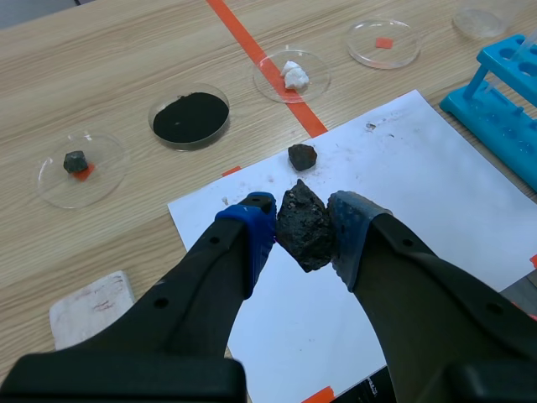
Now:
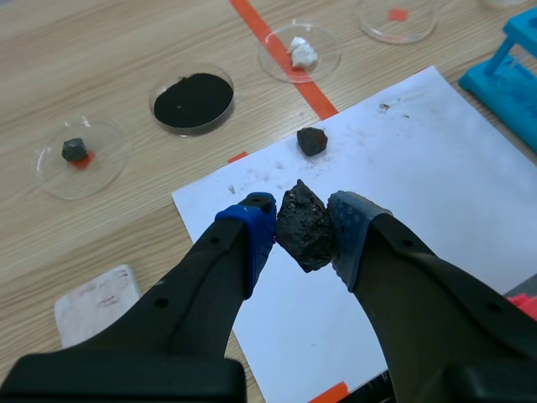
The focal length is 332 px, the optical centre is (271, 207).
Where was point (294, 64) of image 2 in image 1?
[287, 85]
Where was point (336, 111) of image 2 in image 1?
[326, 129]
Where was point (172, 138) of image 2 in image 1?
[169, 152]
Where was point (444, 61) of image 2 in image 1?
[426, 86]
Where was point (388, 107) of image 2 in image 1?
[374, 127]
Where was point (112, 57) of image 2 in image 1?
[115, 76]
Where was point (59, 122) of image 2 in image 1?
[61, 136]
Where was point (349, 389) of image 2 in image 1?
[335, 394]
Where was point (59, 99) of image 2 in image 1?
[62, 114]
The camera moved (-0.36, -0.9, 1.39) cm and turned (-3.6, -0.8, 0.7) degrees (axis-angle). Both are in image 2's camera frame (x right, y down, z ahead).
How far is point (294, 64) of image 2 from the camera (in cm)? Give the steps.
Match in image 1: (287, 85)
Lens distortion: small
Corrected for the turn = (287, 85) rotated by (3.6, 0.8, -0.7) degrees = (290, 60)
Disparity in x = 290 − 294 = -4 px, too small to triangulate
Estimated depth ≈ 35.2 cm
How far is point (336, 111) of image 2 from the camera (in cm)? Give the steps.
Match in image 1: (326, 129)
Lens distortion: small
Corrected for the turn = (326, 129) rotated by (3.6, 0.8, -0.7) degrees = (331, 106)
Disparity in x = 331 − 336 = -5 px, too small to triangulate
Estimated depth ≈ 33.2 cm
